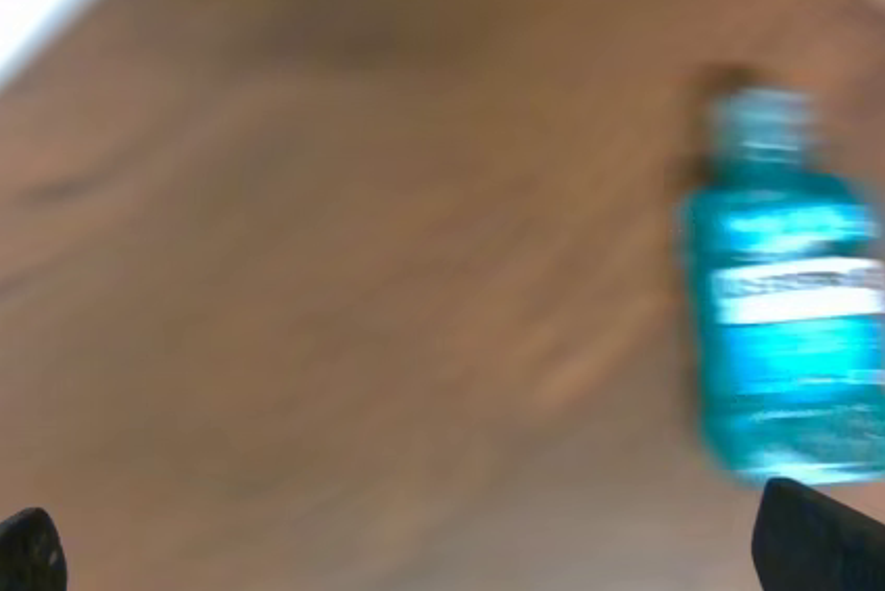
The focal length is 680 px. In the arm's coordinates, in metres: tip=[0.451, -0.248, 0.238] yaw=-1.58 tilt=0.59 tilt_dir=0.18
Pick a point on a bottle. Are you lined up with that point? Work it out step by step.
Bottle: pixel (806, 414)
Where the gripper would land: (453, 449)
Gap right in the image ≈ 0.155 m
Gap up in the image ≈ 0.019 m
Image right, in the arm's axes = (cos(yaw), sin(yaw)) = (cos(-1.58), sin(-1.58)) = (-0.009, -1.000)
Image up, in the arm's axes = (-sin(yaw), cos(yaw)) = (1.000, -0.009)
Move = gap right × image right + gap up × image up = 0.155 × (-0.009, -1.000) + 0.019 × (1.000, -0.009) = (0.018, -0.155) m
Goal = tip + move = (0.451, -0.248) + (0.018, -0.155) = (0.469, -0.403) m
Distance to move = √(0.018² + (-0.155)²) = 0.156 m
Lined up (within 0.02 m)? 0.156 ≥ 0.02, so no
